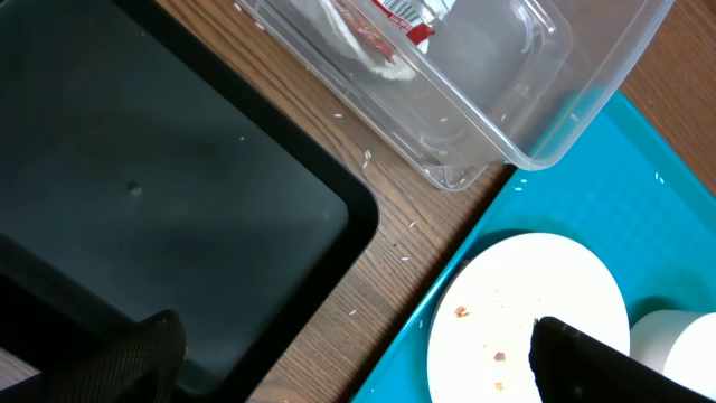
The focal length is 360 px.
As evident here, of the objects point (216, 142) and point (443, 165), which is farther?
point (443, 165)

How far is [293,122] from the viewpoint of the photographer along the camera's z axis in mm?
239

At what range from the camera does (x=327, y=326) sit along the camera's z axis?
265 mm

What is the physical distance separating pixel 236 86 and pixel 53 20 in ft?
0.38

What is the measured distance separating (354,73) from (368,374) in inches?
8.45

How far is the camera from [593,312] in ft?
1.01

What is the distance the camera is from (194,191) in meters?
0.24

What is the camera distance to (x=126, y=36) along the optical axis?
9.11 inches

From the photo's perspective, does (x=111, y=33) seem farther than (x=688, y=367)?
No

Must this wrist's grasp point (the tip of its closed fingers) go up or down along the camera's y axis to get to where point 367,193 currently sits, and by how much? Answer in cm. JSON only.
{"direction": "up", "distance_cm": 4.0}

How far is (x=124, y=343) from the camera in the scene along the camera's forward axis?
2.87 inches

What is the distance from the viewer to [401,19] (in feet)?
0.78

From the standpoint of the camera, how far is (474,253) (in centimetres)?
29.4

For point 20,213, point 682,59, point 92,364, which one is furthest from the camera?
point 682,59

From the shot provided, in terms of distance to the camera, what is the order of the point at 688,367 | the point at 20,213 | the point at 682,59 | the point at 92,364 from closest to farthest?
the point at 92,364 → the point at 20,213 → the point at 688,367 → the point at 682,59

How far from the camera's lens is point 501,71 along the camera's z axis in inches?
12.02

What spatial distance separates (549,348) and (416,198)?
0.20 metres

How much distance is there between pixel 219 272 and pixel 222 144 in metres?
0.09

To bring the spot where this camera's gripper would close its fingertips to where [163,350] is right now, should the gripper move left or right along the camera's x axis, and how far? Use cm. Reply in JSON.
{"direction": "left", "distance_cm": 4.5}

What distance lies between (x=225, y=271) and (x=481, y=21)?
281 mm

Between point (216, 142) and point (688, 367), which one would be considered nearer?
point (216, 142)

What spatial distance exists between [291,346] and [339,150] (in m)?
0.14

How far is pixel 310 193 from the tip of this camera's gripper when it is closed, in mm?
173

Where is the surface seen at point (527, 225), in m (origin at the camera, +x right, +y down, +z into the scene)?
(0.143, 0.020, 0.309)

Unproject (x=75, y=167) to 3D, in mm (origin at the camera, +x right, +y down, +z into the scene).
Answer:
(-176, -22, 223)

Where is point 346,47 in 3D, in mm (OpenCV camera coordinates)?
(-8, -97, 226)

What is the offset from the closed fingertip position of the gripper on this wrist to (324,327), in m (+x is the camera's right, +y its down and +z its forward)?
(-0.024, 0.057, 0.169)
